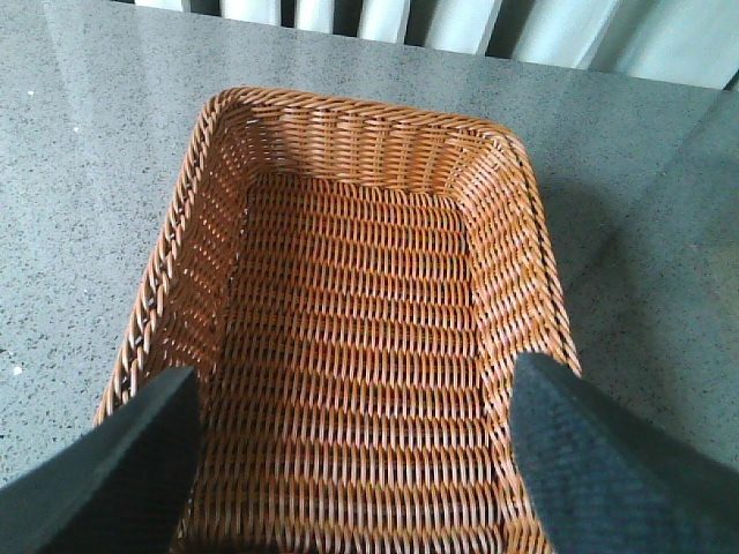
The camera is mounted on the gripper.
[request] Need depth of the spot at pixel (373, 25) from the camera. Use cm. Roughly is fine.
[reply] 62 cm.
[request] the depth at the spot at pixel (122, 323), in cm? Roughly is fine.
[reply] 36 cm.
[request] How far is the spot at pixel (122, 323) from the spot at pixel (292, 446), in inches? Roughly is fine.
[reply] 5 in.
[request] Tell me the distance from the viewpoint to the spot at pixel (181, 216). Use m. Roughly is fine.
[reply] 0.34 m.
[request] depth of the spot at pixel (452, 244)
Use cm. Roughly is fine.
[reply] 44 cm.
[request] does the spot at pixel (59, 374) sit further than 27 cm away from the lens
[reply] Yes.
